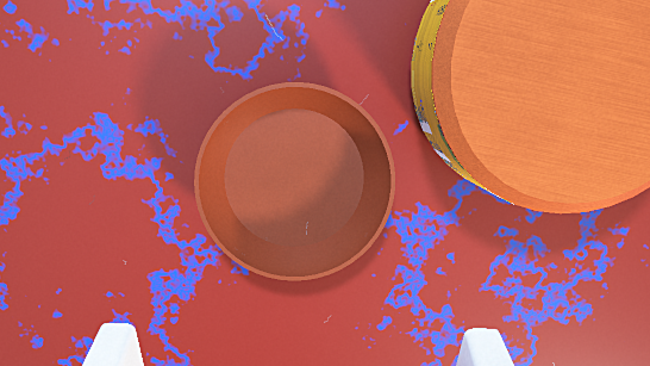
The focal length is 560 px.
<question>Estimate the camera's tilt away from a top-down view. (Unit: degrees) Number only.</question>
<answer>12</answer>
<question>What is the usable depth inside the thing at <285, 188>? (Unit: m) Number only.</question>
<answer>0.011</answer>
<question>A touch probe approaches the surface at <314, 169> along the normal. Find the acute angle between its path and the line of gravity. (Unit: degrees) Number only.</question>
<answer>0</answer>
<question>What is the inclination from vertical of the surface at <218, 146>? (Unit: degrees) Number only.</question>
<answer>33</answer>
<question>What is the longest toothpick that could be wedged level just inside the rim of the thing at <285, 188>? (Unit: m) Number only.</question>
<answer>0.062</answer>
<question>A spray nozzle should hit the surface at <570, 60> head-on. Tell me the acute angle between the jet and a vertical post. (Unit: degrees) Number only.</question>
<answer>0</answer>
